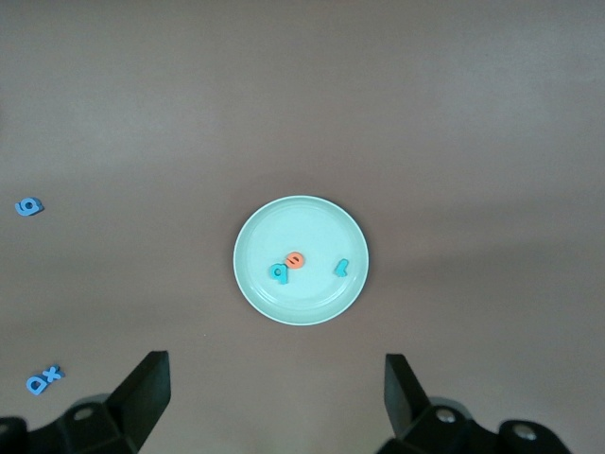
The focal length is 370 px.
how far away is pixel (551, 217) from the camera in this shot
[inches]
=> Depth: 21.5 in.
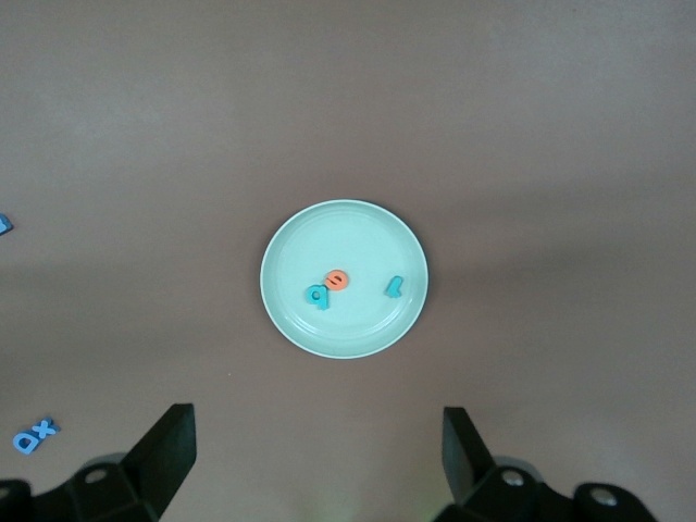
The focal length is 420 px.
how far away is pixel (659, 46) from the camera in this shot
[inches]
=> Depth: 18.1 in.
